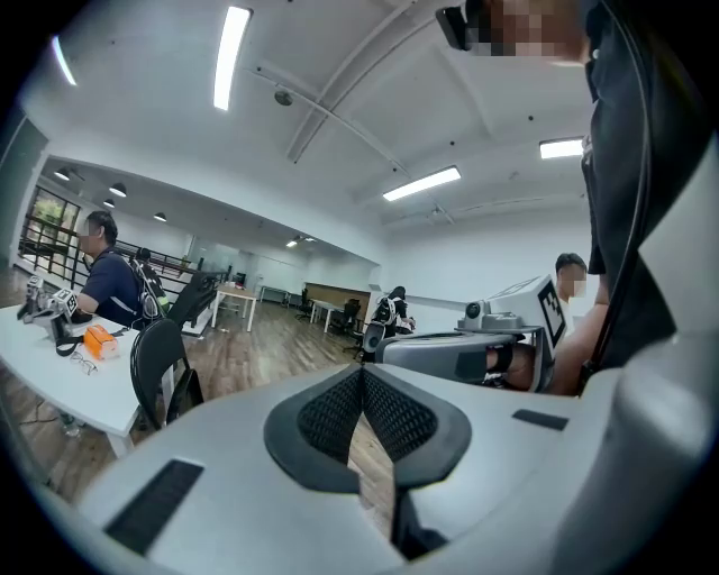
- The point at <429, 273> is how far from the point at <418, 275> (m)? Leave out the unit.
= 0.27
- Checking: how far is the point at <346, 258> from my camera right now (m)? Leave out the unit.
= 5.83
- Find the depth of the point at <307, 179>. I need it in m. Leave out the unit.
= 2.95
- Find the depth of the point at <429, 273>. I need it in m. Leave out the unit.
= 3.33
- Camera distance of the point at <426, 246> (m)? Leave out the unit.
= 3.50
